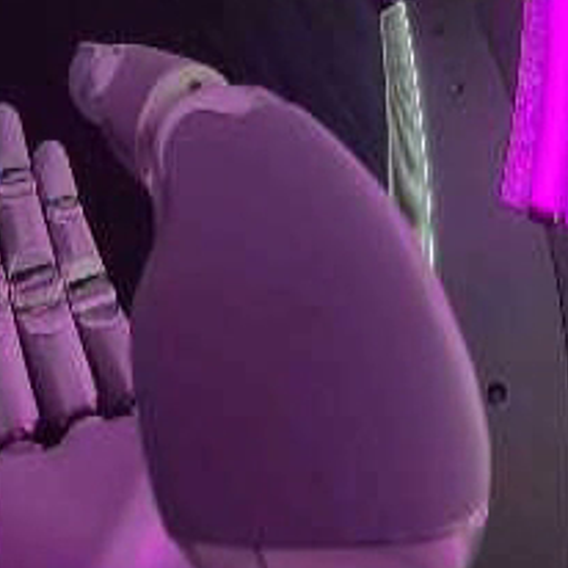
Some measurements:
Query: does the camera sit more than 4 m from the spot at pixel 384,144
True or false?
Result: False.
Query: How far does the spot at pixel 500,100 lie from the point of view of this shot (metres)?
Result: Close to 1.998 m.
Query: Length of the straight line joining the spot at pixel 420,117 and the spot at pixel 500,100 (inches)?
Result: Around 21.5 in, point to point.
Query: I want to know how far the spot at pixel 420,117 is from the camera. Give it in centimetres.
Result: About 236.9 cm.
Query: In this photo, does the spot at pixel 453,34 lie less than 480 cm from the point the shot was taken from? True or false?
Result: True.
